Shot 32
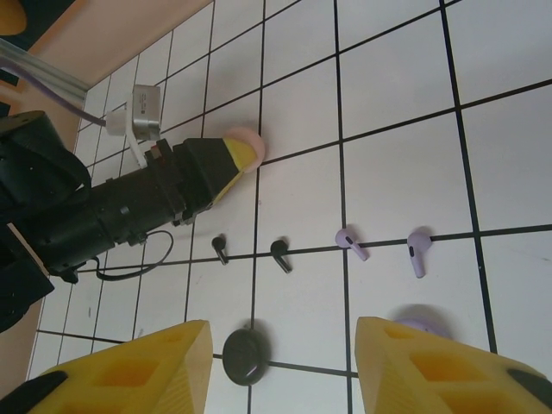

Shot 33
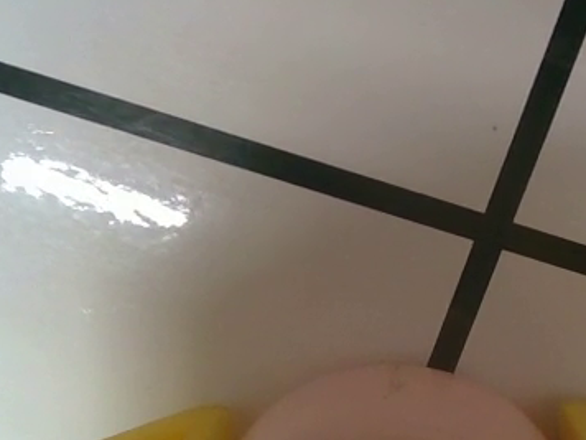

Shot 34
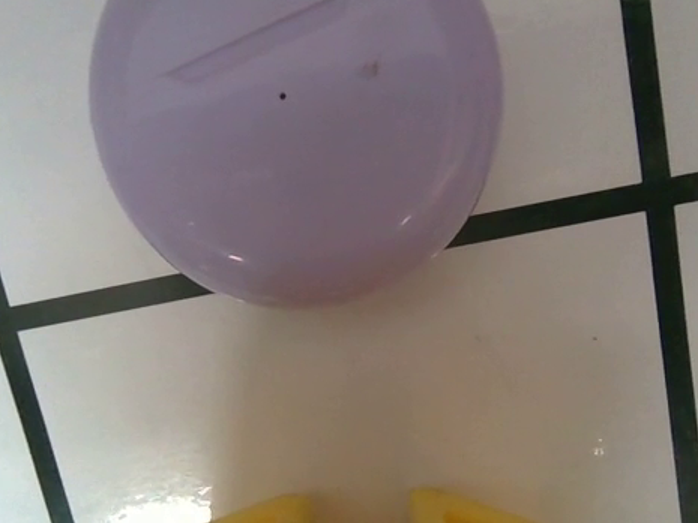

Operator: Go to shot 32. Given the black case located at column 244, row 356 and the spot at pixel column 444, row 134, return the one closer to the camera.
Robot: spot at pixel column 444, row 134
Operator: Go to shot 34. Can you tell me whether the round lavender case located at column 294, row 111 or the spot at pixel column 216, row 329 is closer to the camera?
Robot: round lavender case located at column 294, row 111
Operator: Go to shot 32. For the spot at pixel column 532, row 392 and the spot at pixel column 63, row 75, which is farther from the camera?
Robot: spot at pixel column 63, row 75
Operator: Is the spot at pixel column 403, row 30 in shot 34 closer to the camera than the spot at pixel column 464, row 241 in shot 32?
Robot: yes
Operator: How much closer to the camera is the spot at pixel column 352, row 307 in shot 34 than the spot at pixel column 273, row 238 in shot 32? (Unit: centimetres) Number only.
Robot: 25.1
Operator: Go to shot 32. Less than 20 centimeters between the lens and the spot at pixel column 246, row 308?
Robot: no
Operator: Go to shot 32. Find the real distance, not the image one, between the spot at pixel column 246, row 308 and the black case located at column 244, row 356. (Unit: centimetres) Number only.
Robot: 4.8
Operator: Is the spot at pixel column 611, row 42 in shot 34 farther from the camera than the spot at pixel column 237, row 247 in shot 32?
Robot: no
